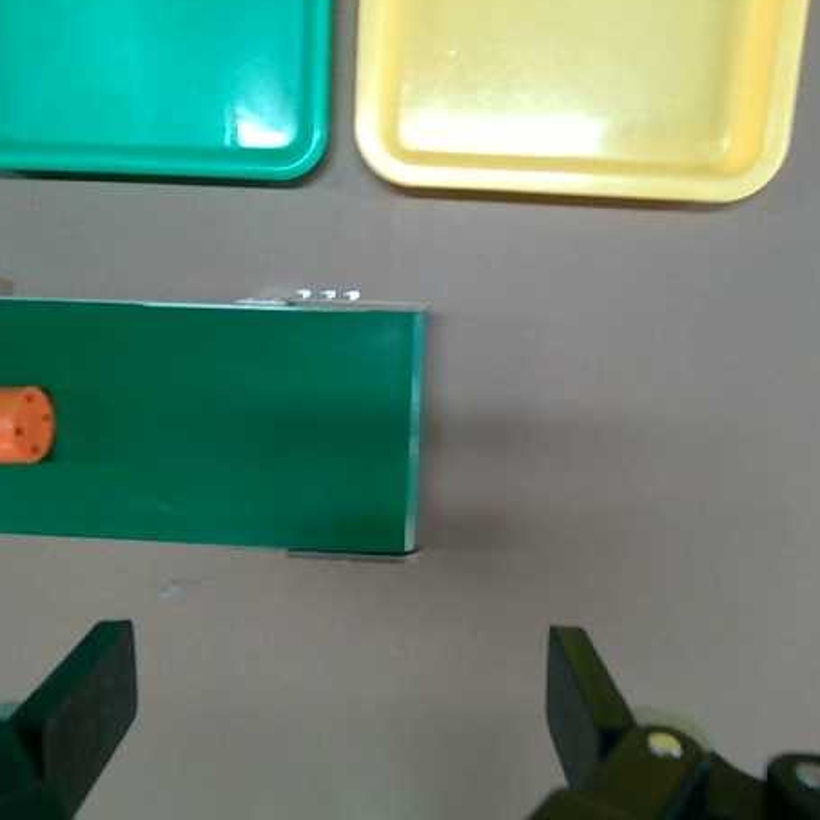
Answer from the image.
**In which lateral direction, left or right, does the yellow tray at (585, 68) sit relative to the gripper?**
right

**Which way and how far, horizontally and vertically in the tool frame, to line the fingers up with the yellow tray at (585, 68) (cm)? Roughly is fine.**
14 centimeters right; 23 centimeters up

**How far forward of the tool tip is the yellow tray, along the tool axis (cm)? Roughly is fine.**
31 centimeters

